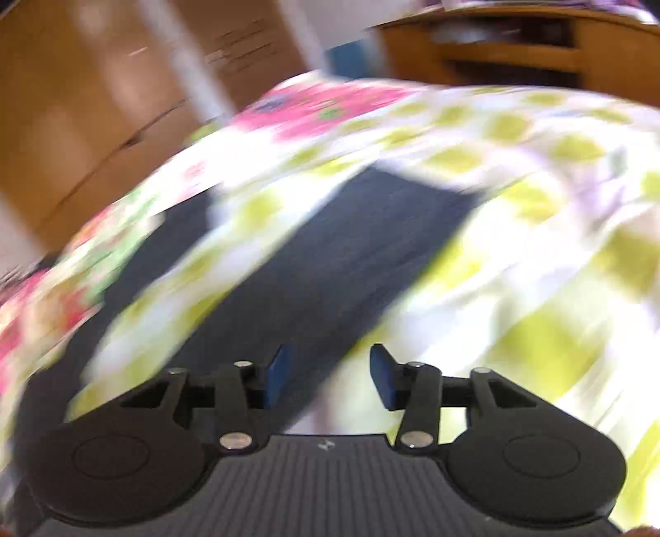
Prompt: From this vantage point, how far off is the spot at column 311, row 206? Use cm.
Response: 35

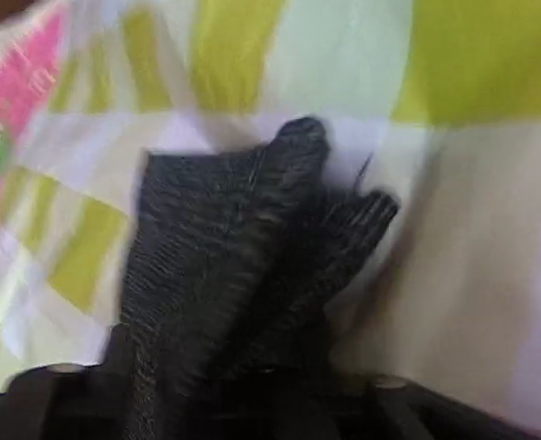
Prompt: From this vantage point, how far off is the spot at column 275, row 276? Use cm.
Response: 11

